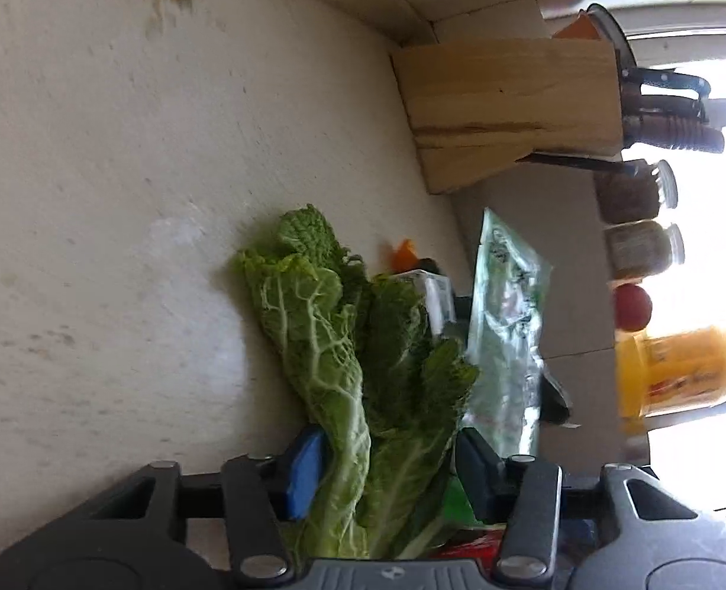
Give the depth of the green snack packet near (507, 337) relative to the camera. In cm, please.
23.0 centimeters.
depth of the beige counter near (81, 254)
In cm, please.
10.6 centimeters.
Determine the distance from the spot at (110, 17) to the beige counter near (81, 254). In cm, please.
9.3 centimeters.
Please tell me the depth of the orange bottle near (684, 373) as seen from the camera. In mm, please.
497 millimeters.
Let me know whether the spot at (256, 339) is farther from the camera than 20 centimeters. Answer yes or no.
No.
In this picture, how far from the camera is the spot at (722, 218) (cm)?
52.6 centimeters.
